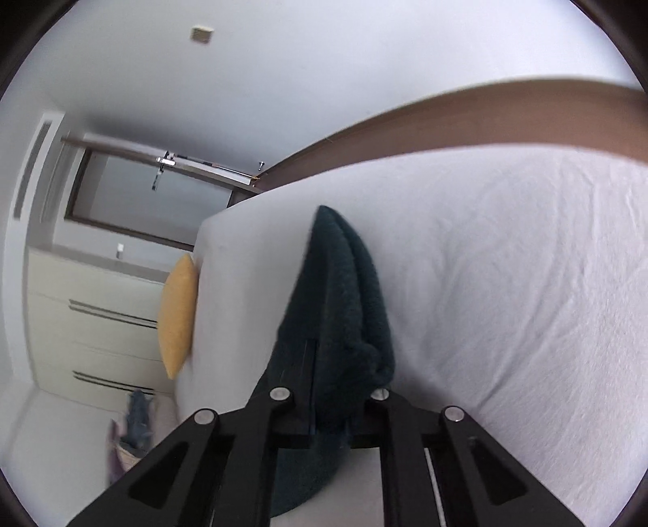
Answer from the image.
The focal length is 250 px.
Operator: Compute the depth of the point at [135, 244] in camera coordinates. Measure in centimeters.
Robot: around 219.9 centimeters
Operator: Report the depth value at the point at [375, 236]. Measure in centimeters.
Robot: around 13.9 centimeters
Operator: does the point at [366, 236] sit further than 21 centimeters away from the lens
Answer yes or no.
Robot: no
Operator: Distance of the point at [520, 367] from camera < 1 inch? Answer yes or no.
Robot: no
